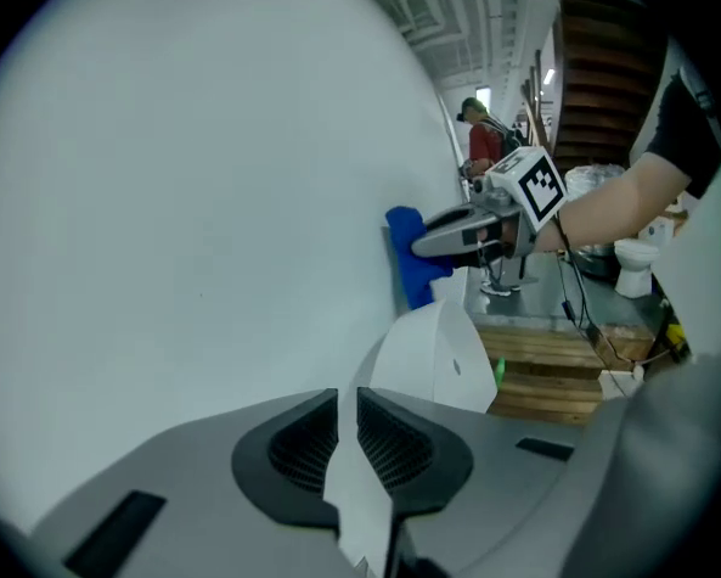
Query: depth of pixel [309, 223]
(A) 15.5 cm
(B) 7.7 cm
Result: (A)
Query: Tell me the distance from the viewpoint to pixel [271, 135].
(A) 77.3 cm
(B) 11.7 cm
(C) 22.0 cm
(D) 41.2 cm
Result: (B)
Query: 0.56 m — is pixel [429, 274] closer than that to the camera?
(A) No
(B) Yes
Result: (B)
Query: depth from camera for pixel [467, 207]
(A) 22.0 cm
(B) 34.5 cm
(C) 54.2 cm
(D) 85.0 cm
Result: (A)
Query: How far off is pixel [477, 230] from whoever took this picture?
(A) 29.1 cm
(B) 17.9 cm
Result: (B)
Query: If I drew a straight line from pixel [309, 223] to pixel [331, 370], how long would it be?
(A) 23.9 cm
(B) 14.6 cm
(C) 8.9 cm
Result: (B)
